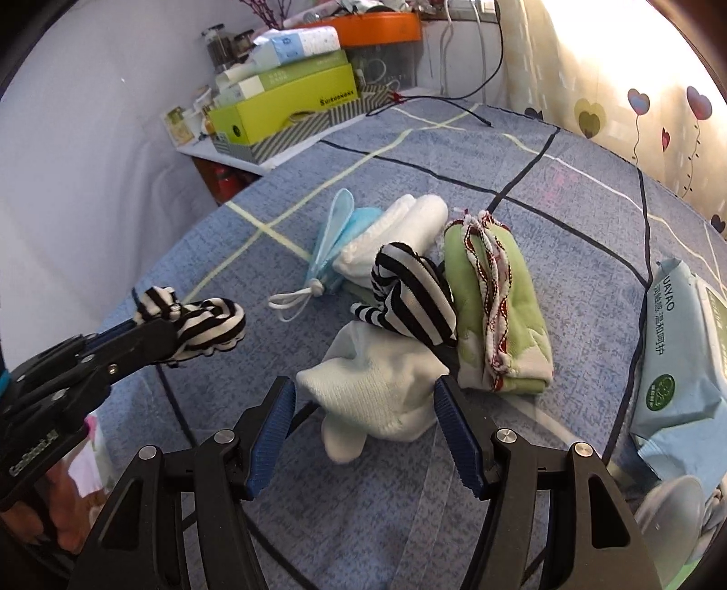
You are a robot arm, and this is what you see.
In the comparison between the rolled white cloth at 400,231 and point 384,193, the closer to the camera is the rolled white cloth at 400,231.
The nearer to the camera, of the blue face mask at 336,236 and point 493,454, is point 493,454.
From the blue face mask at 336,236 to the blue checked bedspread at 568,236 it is 19.5 cm.
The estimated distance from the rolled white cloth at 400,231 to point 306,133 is 33.2 cm.
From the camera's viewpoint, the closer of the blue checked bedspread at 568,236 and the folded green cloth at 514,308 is the folded green cloth.
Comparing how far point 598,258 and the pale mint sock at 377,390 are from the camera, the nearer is the pale mint sock at 377,390.
